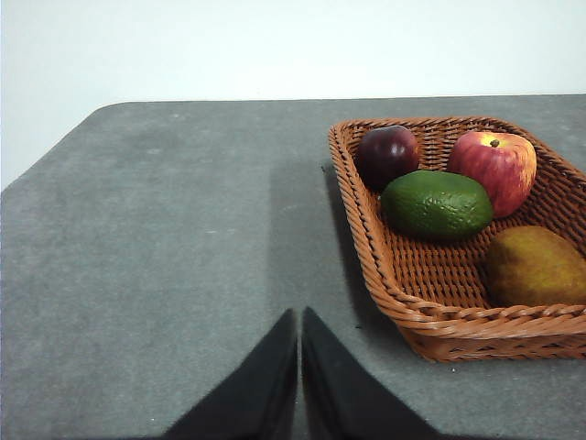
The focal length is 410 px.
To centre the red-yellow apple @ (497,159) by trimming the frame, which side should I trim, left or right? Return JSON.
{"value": "left"}
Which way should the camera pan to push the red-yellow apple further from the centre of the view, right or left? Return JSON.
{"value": "left"}
